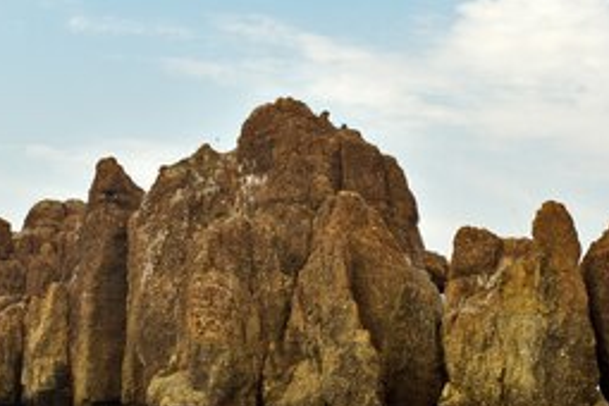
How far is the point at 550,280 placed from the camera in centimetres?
7495

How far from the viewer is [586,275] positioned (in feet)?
257

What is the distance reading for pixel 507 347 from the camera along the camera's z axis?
73.9m

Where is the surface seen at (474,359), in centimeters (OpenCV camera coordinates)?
(1261, 1168, 7494)

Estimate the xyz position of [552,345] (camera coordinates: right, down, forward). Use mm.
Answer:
(17911, 10300, 72795)

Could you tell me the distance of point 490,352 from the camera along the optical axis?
74442 mm

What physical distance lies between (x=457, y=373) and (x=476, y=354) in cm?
225

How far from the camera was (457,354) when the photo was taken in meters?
76.0

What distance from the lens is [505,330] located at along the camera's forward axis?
2942 inches

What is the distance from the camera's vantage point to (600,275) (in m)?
77.2

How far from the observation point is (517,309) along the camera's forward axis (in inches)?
2959

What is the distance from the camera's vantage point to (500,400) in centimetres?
7397

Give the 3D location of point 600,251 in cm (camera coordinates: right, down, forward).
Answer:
(2270, 385, 7814)
